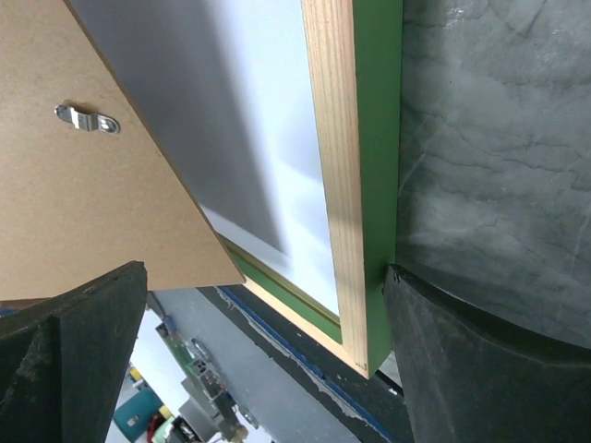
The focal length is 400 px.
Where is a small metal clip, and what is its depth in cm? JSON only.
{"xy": [88, 122], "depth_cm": 14.8}
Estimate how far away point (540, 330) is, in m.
0.122
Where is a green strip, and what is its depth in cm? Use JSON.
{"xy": [384, 110], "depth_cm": 10.8}
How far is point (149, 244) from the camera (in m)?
0.196
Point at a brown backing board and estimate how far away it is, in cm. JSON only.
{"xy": [28, 202], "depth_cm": 19.1}
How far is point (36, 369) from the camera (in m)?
0.081
